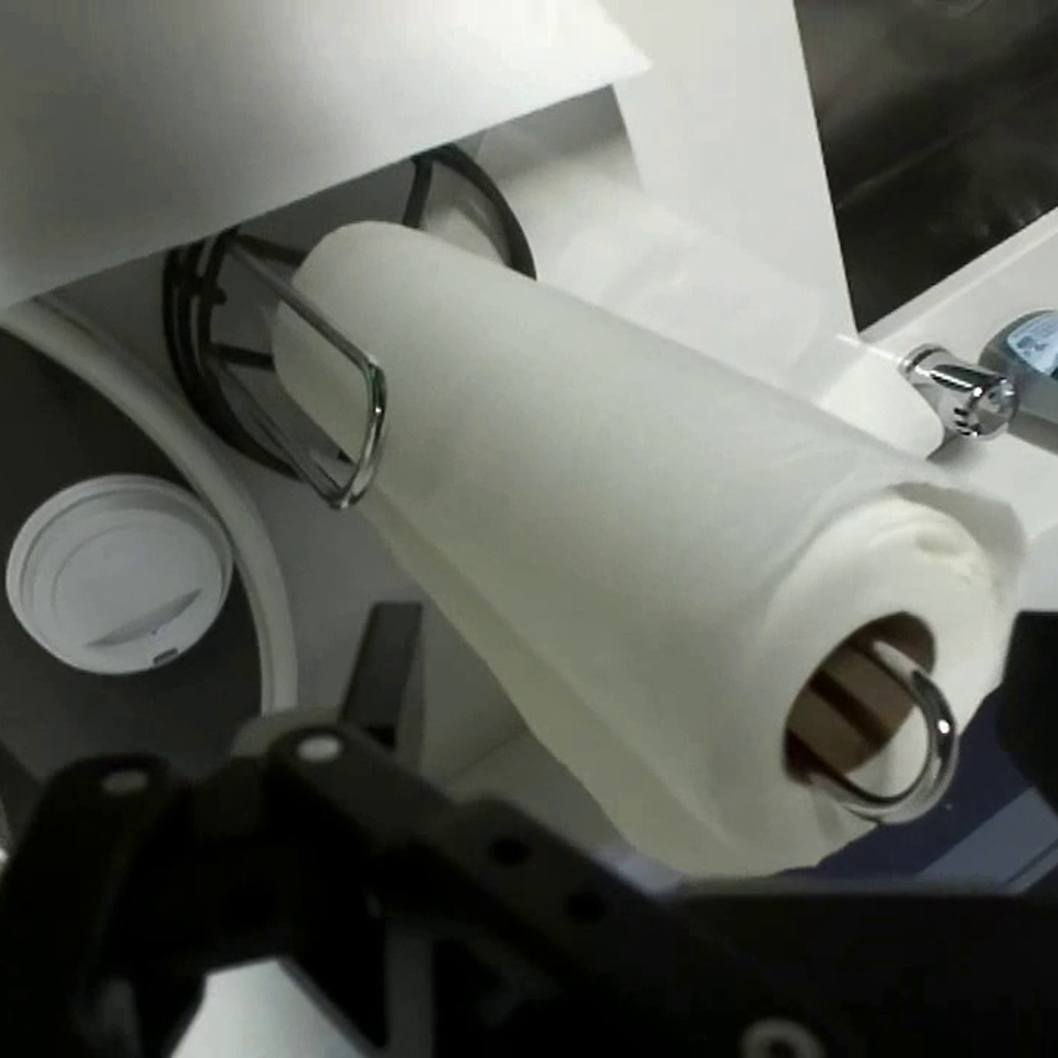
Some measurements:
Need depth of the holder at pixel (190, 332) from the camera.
44.7 centimeters.
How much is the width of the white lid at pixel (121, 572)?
9.0 centimeters.
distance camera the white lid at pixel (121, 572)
45.4 centimeters.
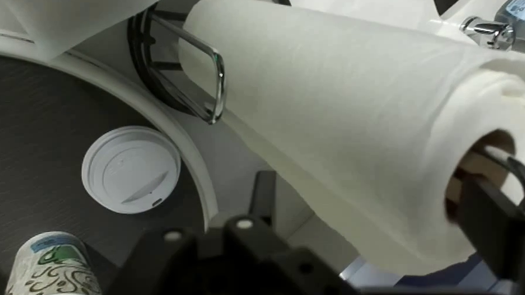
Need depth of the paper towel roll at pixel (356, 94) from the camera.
19.5 centimeters.
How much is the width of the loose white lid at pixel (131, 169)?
8.8 centimeters.
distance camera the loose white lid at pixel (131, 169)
40.9 centimeters.
